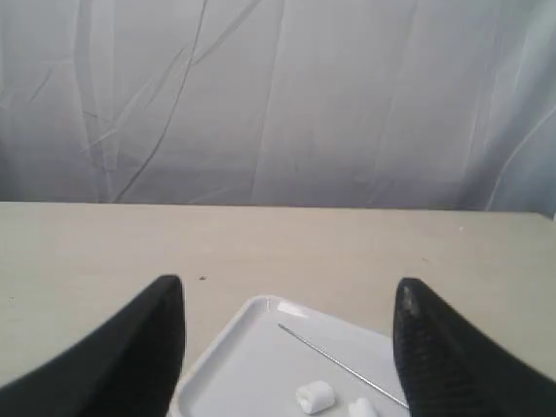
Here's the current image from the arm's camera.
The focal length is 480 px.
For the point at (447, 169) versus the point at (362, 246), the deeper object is the point at (447, 169).
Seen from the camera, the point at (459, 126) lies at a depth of 0.96 m.
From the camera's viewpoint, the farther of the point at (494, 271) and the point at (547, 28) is the point at (547, 28).
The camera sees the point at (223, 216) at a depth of 0.70 m.
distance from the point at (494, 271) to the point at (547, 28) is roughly 0.54 m
